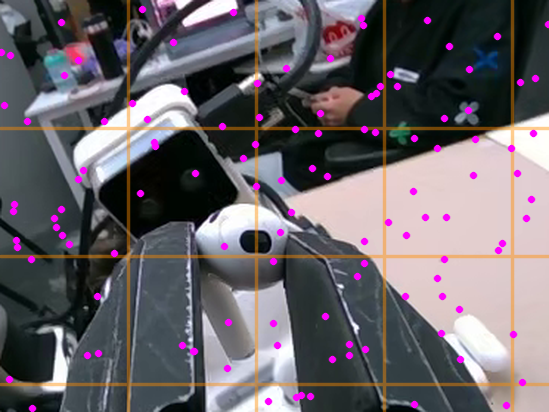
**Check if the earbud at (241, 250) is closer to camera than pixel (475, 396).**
No.

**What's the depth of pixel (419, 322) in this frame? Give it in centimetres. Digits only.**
7.2

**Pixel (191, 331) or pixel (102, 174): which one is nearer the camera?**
pixel (191, 331)

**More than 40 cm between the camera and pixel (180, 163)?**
No.

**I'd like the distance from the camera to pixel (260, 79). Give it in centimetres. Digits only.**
20.5

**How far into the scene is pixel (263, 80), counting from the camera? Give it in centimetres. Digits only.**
20.6

